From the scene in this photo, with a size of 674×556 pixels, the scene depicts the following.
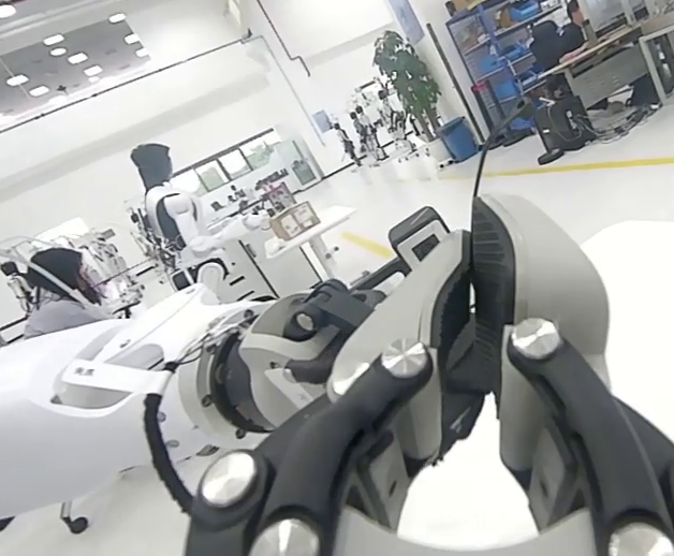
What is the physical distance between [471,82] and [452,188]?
1.03m

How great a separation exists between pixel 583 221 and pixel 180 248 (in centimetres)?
231.6

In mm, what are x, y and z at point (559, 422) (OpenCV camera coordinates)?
(36, 24, 74)

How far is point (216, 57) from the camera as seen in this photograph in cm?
665.4

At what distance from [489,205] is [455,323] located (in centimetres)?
2.9

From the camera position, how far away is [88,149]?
6562 millimetres

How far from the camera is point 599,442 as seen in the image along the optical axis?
0.07 m

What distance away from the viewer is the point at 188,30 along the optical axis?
663.5cm

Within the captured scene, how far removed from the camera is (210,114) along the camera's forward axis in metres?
6.71

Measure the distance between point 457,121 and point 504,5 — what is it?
1.23 meters

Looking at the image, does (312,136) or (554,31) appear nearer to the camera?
(554,31)

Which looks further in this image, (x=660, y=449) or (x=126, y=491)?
(x=126, y=491)

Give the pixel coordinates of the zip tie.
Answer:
[478, 183]

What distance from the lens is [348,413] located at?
0.08 meters

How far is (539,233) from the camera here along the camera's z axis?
0.10 meters

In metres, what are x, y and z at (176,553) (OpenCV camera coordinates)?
(-0.511, 0.959, 2.059)

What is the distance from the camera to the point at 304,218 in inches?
124.82

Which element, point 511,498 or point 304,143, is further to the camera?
point 304,143
